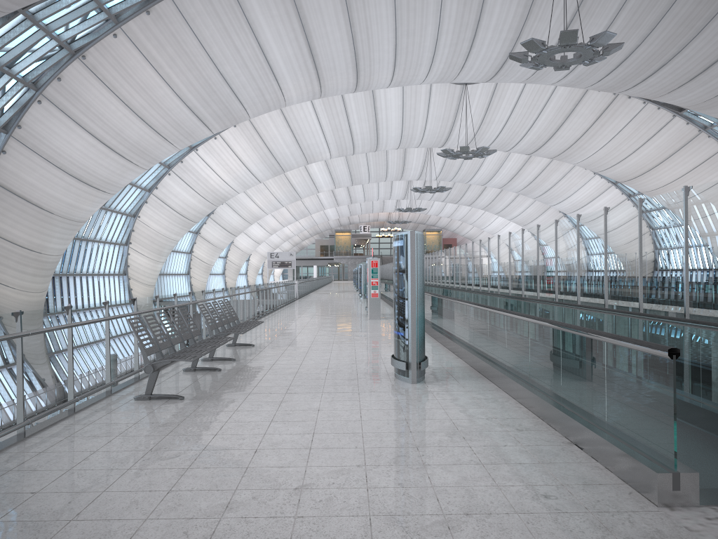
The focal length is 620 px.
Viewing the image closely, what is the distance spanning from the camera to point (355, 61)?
2967 centimetres

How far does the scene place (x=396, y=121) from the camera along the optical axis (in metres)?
45.9

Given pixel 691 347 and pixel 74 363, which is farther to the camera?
pixel 74 363

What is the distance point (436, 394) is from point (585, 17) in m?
25.9

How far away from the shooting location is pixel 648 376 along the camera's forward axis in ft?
12.8

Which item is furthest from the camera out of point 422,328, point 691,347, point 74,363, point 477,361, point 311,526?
point 477,361

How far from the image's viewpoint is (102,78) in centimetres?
2607

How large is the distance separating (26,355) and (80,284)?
121 ft

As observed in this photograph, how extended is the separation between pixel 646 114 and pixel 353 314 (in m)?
33.0

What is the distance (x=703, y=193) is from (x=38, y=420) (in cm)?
656

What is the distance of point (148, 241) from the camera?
4743 cm

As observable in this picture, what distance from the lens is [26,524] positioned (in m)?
3.41

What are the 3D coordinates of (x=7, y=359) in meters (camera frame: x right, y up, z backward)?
(-2.92, -0.75, -5.15)

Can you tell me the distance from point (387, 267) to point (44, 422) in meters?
48.3

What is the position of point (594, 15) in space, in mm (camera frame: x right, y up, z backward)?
(10448, 11224, -27534)

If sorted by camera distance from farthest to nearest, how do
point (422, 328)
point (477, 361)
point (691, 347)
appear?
point (477, 361), point (422, 328), point (691, 347)

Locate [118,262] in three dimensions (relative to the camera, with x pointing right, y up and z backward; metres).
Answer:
(-17.65, 0.54, -45.71)

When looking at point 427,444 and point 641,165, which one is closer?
point 427,444

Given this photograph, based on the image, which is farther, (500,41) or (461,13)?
(500,41)

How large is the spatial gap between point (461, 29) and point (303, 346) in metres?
21.5

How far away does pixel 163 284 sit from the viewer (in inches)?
2240

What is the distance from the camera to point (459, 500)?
372 cm

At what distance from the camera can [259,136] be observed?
44567 millimetres
